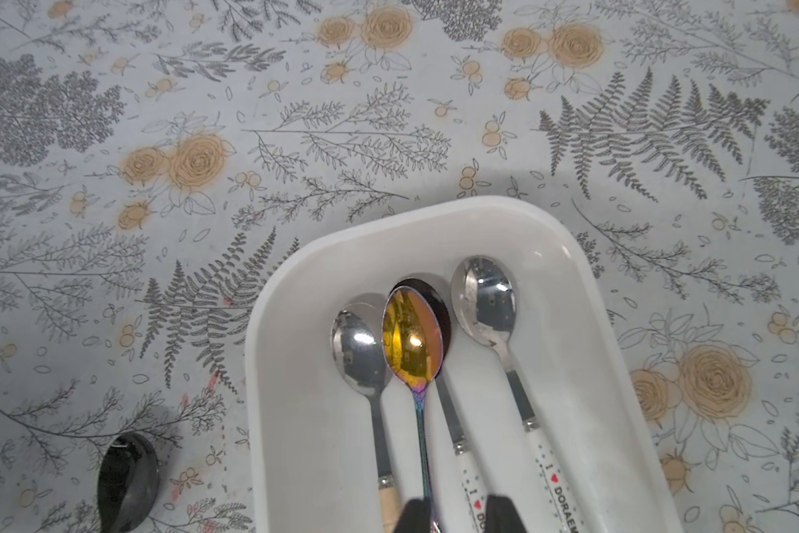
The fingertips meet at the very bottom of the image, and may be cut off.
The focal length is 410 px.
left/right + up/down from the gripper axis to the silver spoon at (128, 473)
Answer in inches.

6.9 inches to the left / 3.6 inches down.

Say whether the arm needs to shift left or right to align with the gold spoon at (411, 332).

Left.

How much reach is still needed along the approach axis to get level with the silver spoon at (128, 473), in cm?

Approx. 8.9 centimetres.

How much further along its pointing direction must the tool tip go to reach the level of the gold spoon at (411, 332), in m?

Approx. 0.131 metres.

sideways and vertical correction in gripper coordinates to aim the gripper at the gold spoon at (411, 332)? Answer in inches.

1.1 inches to the left / 1.4 inches down.

